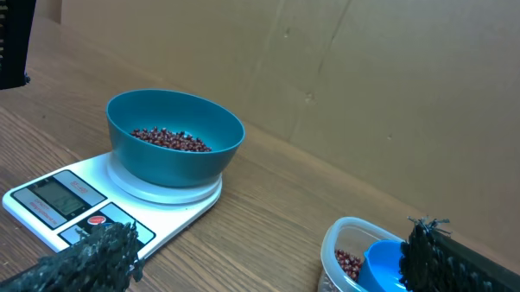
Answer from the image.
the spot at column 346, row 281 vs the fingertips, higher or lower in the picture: Lower.
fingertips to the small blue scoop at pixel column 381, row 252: 26.0 centimetres.
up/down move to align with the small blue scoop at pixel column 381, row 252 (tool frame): 17.3 centimetres down.
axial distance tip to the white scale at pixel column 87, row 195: 17.3 centimetres.
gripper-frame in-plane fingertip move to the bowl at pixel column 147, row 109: 18.4 centimetres left, then 6.1 centimetres down.
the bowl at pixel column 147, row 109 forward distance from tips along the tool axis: 30.6 centimetres.
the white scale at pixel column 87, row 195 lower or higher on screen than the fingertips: Higher.
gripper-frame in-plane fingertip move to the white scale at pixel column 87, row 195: 20.3 centimetres left, then 11.3 centimetres down.
